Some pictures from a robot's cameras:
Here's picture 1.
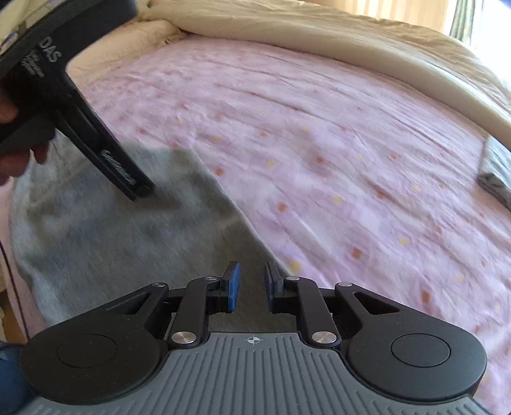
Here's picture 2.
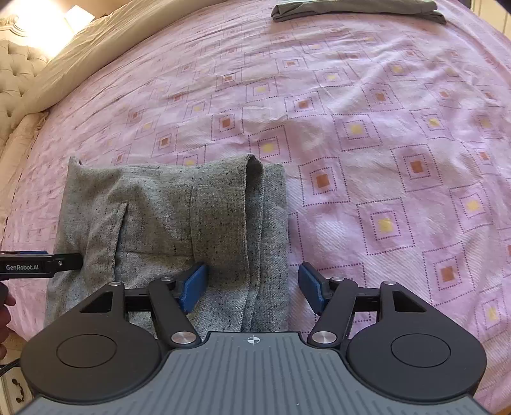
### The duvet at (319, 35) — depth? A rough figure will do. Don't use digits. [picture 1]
fifty-one centimetres

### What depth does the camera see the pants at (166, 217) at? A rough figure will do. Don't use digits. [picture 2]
sixteen centimetres

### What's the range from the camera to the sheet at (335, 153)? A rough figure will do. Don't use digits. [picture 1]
twenty-eight centimetres

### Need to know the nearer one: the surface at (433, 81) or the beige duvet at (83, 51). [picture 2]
the surface at (433, 81)

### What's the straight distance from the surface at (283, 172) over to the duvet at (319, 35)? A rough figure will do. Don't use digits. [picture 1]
fifty-four centimetres

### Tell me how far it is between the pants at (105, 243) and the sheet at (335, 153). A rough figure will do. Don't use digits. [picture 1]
twenty-eight centimetres

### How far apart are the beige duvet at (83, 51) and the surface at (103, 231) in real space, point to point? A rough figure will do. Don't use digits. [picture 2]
one hundred eight centimetres

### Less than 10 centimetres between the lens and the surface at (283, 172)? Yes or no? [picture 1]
no

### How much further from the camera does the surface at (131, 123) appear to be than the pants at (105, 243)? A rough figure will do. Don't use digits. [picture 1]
thirteen centimetres

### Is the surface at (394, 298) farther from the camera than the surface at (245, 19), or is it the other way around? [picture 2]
the surface at (245, 19)

